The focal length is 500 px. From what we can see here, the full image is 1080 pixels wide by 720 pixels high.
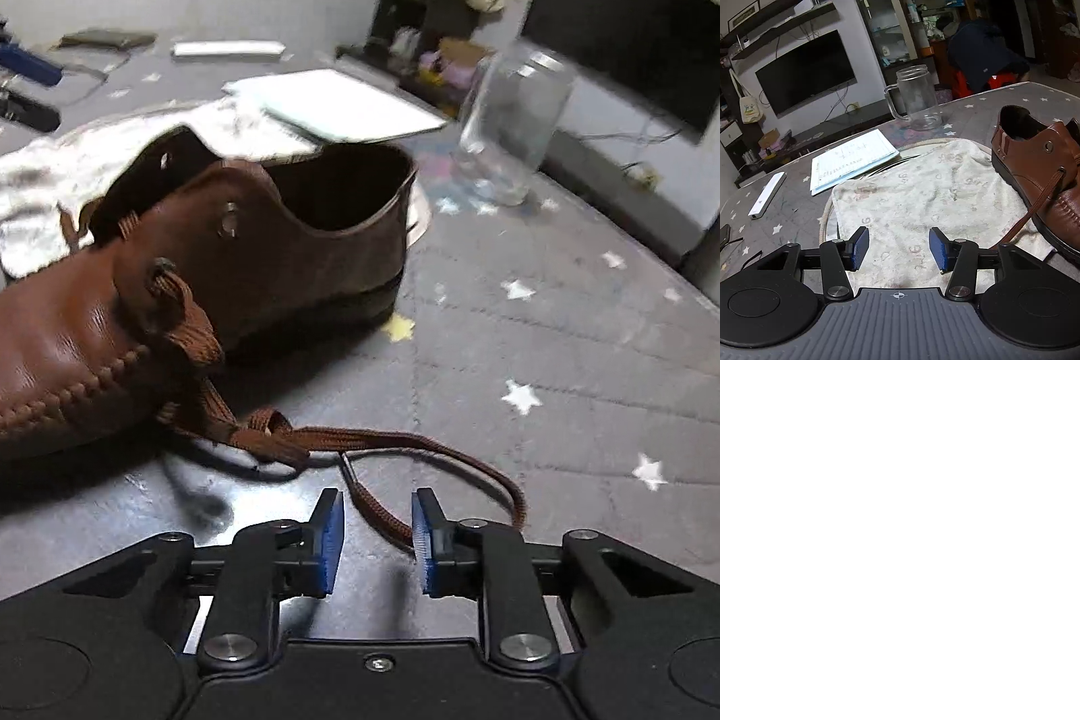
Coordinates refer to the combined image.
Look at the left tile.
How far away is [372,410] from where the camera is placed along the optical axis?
231 millimetres

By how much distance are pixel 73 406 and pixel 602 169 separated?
220.8cm

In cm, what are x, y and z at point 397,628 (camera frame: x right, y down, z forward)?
(1.3, 9.7, 16.2)

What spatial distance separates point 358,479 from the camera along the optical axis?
0.667ft

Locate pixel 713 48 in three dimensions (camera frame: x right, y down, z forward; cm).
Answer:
(142.9, -130.7, 138.4)

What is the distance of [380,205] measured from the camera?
252 mm

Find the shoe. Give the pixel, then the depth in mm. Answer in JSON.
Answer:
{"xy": [157, 307], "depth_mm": 156}

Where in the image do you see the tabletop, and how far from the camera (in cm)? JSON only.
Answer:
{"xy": [582, 334], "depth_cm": 31.5}

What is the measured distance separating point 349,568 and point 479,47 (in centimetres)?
264.1

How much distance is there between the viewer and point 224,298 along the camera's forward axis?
0.172 m

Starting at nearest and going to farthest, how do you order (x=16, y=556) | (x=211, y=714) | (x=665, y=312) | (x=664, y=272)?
(x=211, y=714) < (x=16, y=556) < (x=665, y=312) < (x=664, y=272)

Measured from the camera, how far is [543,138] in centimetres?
38.9

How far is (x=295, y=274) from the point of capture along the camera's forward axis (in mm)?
190

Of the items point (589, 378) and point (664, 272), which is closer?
point (589, 378)

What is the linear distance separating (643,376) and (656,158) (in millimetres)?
2108

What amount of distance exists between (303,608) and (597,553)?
0.387 feet

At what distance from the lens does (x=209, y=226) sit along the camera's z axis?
157 millimetres

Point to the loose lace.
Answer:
(380, 509)

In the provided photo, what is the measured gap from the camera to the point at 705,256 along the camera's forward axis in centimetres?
167.9

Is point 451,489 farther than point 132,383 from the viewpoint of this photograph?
Yes
